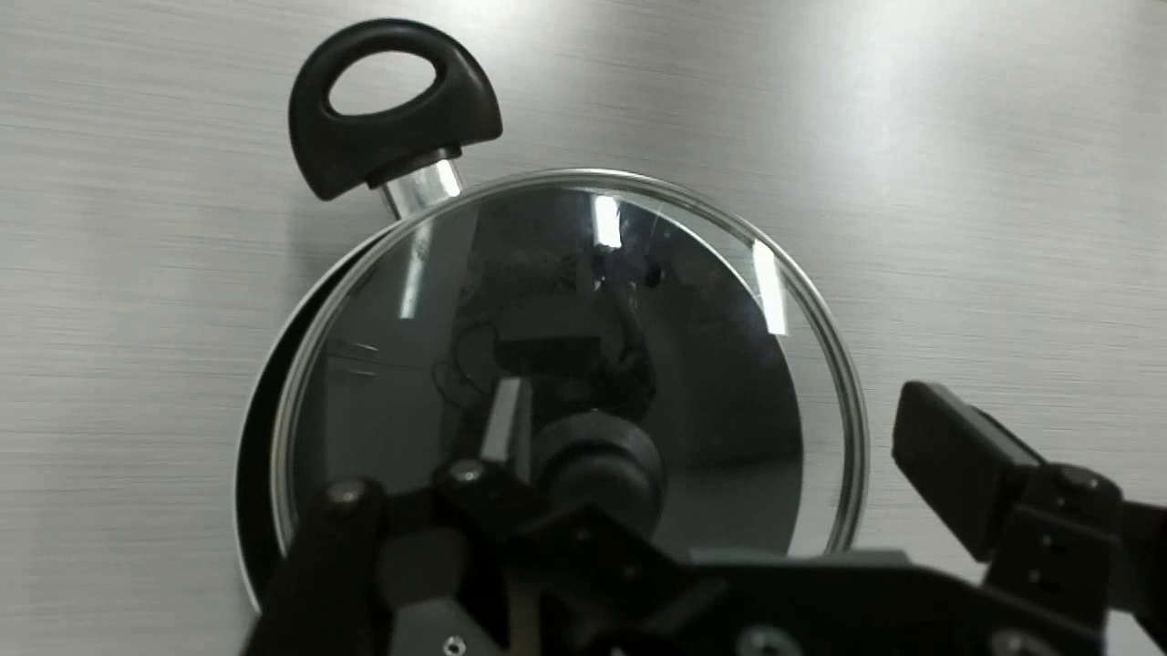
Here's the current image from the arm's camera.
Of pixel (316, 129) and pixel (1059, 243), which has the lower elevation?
pixel (1059, 243)

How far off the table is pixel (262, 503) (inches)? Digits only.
3.7

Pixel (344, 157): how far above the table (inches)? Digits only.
4.1

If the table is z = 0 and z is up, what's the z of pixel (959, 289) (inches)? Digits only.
0.0

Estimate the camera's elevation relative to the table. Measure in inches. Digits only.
15.2

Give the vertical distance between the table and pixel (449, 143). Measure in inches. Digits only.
4.1

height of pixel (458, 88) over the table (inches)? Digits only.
4.3

